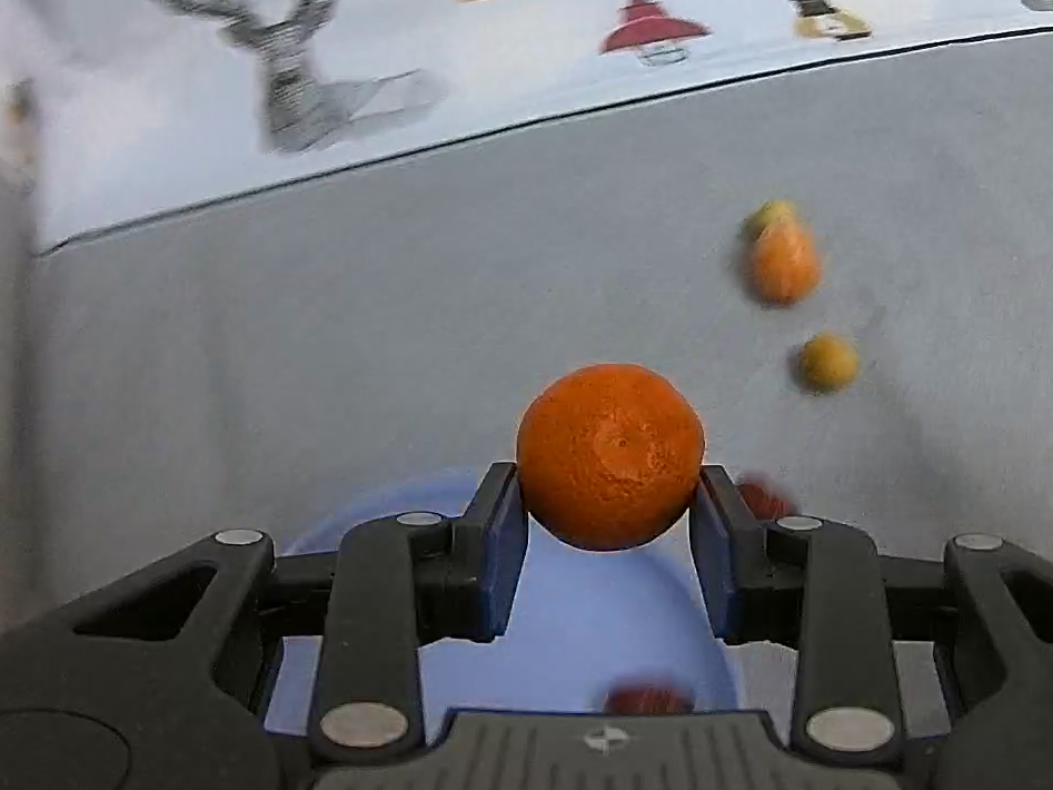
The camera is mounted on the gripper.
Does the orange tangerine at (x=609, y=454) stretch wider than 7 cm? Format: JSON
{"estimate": false}

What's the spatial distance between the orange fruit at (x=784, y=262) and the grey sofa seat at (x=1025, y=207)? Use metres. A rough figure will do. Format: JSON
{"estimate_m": 0.19}

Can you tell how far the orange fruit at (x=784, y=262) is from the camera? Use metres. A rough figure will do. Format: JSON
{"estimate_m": 0.42}

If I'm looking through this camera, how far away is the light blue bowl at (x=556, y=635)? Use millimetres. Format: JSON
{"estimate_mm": 306}

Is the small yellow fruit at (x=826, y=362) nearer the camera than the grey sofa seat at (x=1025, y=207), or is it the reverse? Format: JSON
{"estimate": "small yellow fruit"}

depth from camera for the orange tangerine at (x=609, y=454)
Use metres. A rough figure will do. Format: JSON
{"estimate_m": 0.13}

